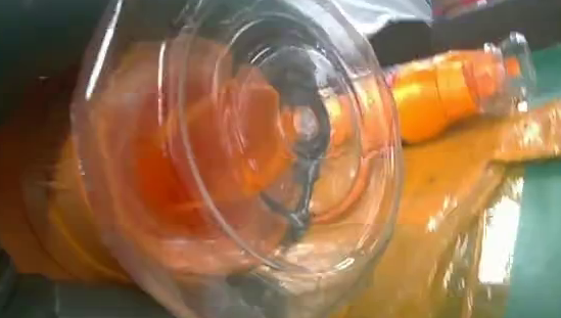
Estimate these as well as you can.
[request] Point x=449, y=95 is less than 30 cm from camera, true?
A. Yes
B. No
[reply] B
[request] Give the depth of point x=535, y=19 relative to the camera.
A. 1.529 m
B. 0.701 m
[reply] B
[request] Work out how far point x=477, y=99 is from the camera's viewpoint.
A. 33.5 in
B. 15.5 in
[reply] B
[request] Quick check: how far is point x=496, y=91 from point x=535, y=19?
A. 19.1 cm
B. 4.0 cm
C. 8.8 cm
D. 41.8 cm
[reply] D
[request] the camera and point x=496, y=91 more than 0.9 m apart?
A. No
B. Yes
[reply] A
